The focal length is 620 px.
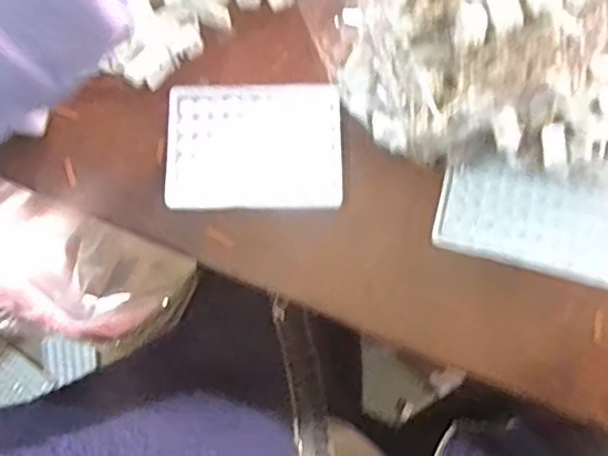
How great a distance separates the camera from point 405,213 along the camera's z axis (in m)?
0.46

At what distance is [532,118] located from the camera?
42.9cm

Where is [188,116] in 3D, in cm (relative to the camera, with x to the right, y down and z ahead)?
(-8.9, -8.6, 48.0)

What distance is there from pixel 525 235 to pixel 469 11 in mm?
165

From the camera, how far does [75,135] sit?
18.83 inches

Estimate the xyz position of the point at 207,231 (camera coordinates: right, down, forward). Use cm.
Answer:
(-7.2, 0.3, 46.7)

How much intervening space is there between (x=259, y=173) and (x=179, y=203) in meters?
0.06

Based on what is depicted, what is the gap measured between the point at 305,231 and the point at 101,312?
576 mm

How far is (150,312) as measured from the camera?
2.798 feet

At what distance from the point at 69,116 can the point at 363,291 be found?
0.860ft

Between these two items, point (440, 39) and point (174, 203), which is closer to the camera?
point (440, 39)

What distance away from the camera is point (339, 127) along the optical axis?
1.568ft

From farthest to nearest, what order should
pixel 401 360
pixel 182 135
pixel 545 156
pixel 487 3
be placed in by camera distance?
pixel 401 360 → pixel 182 135 → pixel 545 156 → pixel 487 3

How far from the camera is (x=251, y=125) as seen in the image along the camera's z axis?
1.587 feet

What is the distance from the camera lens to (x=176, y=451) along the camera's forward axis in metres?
0.30

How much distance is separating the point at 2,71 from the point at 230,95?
0.678 feet

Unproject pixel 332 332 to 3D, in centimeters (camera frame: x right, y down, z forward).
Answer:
(3.0, 10.9, 65.1)

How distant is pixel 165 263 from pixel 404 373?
47.4cm

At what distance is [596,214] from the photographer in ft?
1.51

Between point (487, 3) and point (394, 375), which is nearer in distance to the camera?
point (487, 3)

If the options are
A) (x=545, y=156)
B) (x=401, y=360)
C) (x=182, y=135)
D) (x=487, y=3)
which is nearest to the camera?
(x=487, y=3)

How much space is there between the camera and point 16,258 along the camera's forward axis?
924mm

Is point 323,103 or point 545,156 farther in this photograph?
point 323,103
